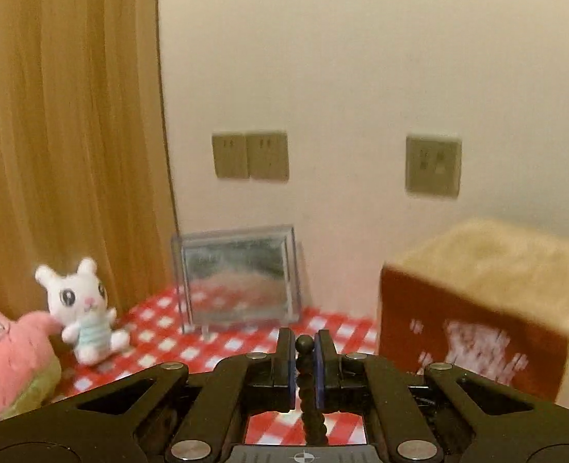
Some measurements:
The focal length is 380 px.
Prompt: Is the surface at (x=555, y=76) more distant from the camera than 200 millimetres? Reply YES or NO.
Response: YES.

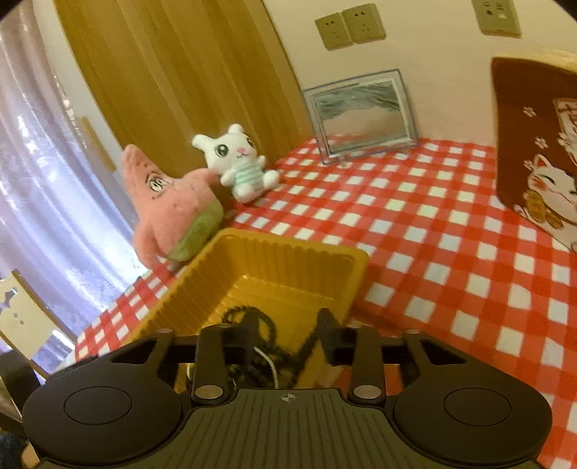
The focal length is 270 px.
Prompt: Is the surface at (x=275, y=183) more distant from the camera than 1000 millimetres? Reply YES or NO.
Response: NO.

